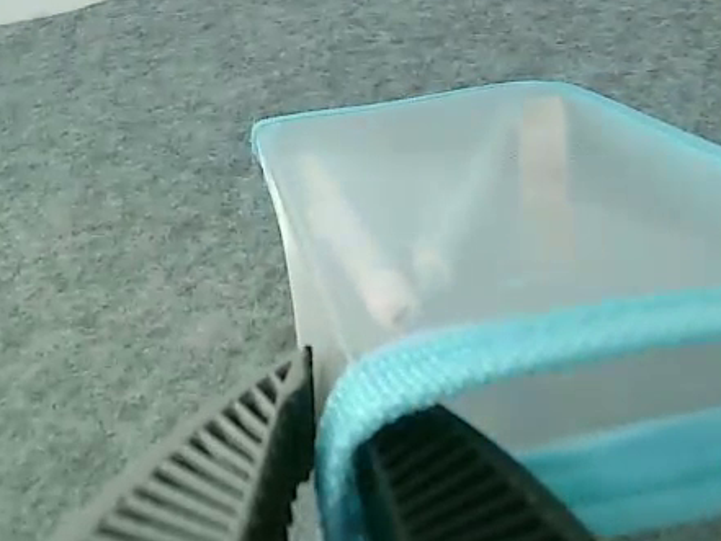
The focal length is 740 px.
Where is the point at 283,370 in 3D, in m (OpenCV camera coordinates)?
(-0.013, 0.017, 0.131)

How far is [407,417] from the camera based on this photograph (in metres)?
0.11

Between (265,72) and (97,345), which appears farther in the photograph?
(265,72)

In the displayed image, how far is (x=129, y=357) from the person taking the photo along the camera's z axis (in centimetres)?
25.7

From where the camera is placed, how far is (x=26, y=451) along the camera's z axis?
241 mm

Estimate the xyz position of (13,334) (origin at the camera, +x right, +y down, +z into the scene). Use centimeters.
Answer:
(-12.6, 2.3, 27.6)

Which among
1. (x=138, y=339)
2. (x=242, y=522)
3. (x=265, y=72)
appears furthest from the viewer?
(x=265, y=72)

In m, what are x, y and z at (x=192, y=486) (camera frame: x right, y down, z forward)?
(-0.022, 0.028, 0.097)

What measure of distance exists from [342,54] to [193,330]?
0.17 meters

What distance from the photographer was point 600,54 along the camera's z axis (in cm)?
31.7

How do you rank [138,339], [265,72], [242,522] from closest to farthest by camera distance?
[242,522] < [138,339] < [265,72]

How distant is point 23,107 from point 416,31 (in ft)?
0.66

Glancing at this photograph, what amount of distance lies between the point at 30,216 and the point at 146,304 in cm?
8.5

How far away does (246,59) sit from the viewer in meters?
0.37

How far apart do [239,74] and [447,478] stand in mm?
298

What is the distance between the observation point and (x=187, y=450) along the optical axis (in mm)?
105

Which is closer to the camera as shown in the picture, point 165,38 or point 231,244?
point 231,244

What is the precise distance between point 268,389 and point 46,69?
1.109 ft

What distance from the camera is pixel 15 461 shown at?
239mm

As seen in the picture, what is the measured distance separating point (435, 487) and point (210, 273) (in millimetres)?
192

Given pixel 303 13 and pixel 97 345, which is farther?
pixel 303 13

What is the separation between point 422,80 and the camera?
0.33 metres

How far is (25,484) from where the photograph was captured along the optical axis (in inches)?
9.15
